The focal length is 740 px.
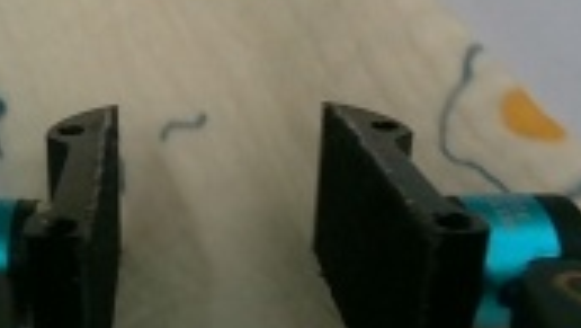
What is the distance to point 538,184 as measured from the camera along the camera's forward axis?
10.7 centimetres

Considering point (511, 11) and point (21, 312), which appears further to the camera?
point (511, 11)

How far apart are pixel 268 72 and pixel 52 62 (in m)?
0.037

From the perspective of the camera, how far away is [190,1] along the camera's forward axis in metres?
0.126

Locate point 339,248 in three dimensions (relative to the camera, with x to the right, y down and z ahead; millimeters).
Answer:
(6, 10, 94)

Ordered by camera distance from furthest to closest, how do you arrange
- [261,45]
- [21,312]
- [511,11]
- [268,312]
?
[511,11] > [261,45] > [268,312] > [21,312]

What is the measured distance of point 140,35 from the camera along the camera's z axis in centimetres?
12.2

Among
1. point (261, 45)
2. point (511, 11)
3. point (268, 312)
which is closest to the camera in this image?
point (268, 312)

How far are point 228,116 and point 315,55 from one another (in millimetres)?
18

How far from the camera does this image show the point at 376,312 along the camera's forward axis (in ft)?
0.273

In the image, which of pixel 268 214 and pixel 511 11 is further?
pixel 511 11

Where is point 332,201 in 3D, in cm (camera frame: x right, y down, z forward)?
(0.5, 0.5, 9.5)

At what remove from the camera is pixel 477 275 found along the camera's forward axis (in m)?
0.074

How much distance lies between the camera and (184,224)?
101 mm

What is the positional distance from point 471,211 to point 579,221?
14 mm

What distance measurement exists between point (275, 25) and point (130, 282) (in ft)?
0.164

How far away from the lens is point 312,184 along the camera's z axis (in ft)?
0.349

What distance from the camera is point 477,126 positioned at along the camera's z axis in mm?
109

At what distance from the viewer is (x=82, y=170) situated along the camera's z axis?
0.078 m

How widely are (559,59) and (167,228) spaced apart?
0.256ft

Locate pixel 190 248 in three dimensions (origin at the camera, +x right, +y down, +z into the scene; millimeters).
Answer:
(-14, 11, 100)

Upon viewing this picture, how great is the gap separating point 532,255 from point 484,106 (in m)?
0.035

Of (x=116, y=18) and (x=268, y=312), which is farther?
(x=116, y=18)
